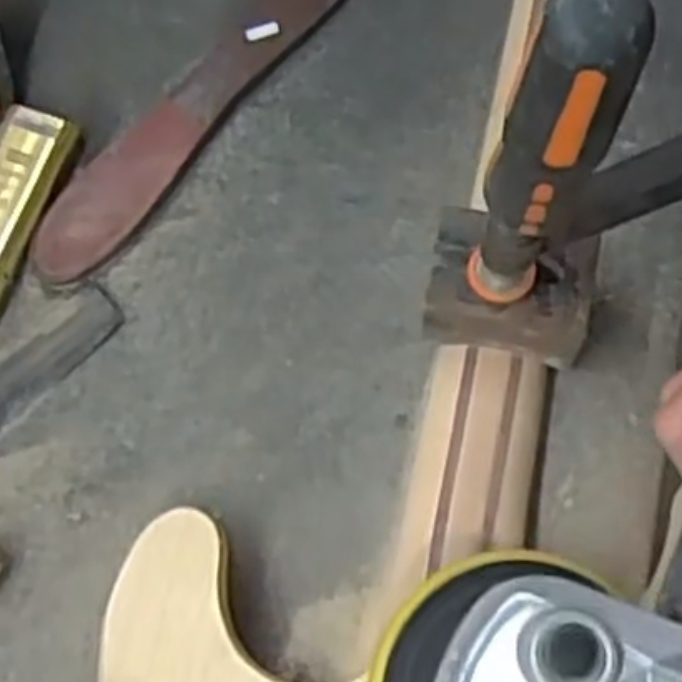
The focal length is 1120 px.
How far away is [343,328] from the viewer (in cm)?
54.6

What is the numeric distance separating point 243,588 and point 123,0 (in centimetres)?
31.1

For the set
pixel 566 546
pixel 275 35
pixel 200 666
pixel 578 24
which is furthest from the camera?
pixel 275 35

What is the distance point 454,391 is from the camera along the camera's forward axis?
1.712ft

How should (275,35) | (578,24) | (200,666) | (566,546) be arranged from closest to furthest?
(578,24), (200,666), (566,546), (275,35)

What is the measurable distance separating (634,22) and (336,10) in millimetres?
329

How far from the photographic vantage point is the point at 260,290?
0.551 metres

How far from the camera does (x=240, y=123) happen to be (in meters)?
0.574

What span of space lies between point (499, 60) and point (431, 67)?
0.036 m

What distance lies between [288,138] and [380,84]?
56 mm

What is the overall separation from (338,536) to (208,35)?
10.52 inches

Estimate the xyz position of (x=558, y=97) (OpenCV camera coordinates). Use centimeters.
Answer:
(5.9, -6.6, 29.9)

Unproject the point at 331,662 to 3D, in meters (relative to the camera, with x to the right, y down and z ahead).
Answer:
(-0.004, 0.141, 0.503)

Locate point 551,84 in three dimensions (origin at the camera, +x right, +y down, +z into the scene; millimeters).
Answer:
(57, -69, 297)

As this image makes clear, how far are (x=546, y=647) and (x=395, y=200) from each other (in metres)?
0.263

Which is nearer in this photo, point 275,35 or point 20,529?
point 20,529

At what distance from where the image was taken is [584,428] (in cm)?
53.3

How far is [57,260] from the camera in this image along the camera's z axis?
0.552 metres

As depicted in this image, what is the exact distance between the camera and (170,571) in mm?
471

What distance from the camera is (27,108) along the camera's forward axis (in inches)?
21.95

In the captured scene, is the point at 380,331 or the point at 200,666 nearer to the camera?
the point at 200,666

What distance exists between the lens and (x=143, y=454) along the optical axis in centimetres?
53.1

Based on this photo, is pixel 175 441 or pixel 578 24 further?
pixel 175 441
